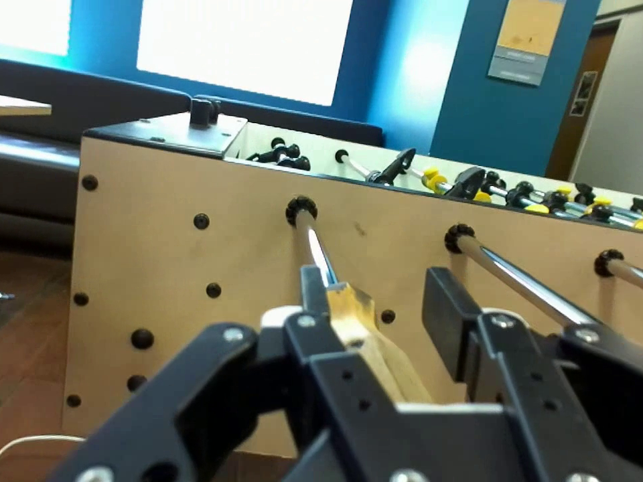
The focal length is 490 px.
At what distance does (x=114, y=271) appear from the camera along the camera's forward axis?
44.0 centimetres

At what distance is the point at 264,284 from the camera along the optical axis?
461 mm

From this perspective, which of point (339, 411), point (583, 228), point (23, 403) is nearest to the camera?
point (339, 411)

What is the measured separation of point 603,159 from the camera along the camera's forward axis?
3.773 m

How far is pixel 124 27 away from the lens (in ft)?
10.301

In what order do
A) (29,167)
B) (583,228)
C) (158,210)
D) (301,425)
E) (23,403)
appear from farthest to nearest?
(29,167)
(23,403)
(583,228)
(158,210)
(301,425)

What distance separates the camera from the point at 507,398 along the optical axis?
97mm

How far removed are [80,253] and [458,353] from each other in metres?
0.388

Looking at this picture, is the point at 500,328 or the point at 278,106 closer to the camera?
the point at 500,328

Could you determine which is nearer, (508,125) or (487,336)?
(487,336)

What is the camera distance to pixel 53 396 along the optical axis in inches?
57.12

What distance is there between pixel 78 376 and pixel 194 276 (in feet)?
0.512

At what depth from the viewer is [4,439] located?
124.8 centimetres

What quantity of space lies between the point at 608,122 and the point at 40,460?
4066 mm

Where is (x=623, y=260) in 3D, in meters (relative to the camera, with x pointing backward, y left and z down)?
(-0.495, -0.288, 0.019)

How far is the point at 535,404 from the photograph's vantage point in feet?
0.300

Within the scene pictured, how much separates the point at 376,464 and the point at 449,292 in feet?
0.273

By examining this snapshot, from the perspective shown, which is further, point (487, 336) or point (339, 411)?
point (487, 336)

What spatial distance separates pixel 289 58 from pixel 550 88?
1.800m

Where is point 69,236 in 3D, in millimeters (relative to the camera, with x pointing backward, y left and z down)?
(-2367, 1257, -22)

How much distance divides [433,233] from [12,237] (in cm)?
247.6

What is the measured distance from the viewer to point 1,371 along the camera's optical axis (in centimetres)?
150.2

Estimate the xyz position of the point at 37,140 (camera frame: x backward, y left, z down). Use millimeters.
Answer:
(-2572, 1542, -546)
